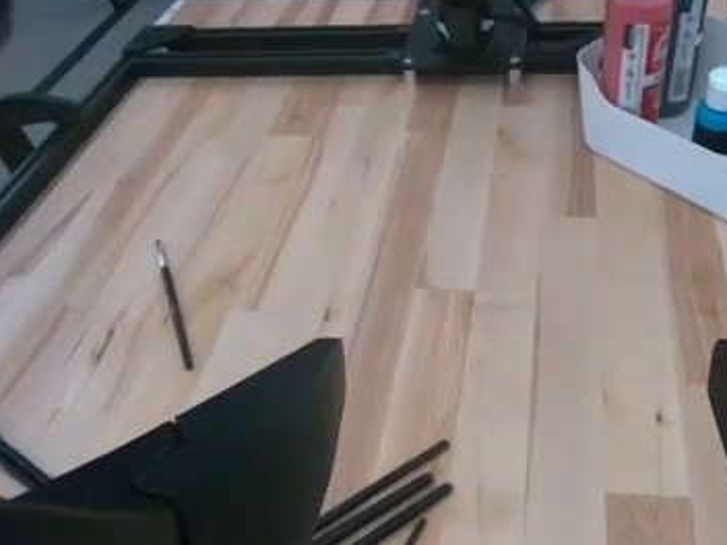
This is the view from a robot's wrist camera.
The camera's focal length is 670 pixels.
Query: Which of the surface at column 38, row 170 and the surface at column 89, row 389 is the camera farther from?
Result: the surface at column 38, row 170
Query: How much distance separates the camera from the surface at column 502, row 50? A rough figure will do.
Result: 65 cm
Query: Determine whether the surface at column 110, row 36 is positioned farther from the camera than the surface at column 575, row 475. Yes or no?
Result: yes
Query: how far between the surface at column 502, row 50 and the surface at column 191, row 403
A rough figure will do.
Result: 44 cm
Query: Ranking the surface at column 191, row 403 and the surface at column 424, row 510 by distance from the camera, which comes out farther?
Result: the surface at column 191, row 403
